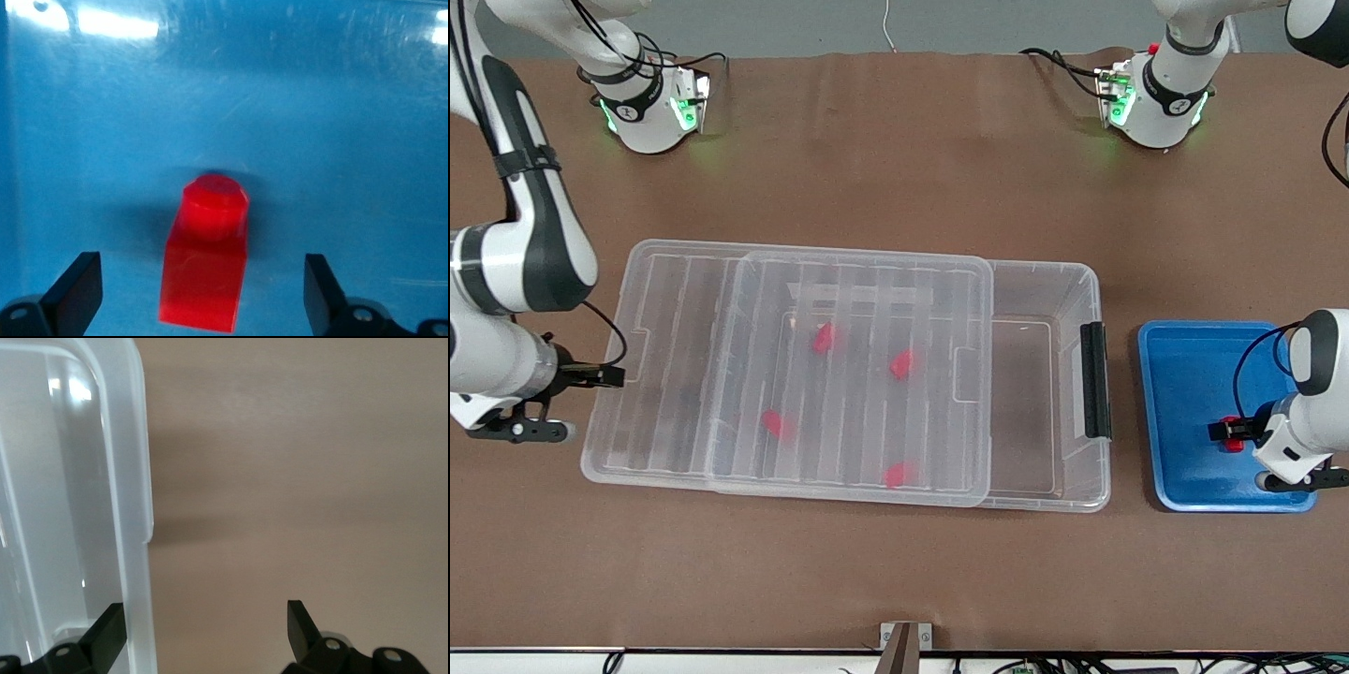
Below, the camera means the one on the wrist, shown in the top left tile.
the red block at (202, 270) z distance from camera (cm)	14
